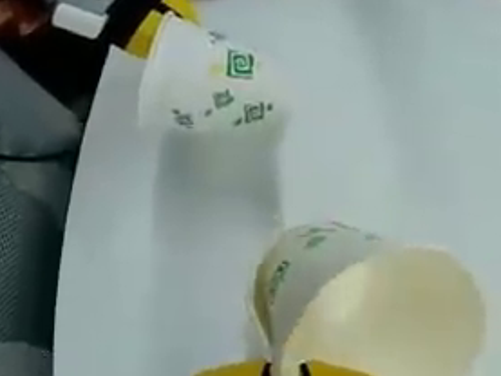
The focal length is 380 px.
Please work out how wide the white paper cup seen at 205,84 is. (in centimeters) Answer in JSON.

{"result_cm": 4.9}

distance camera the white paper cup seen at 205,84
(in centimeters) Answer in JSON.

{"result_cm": 19.0}

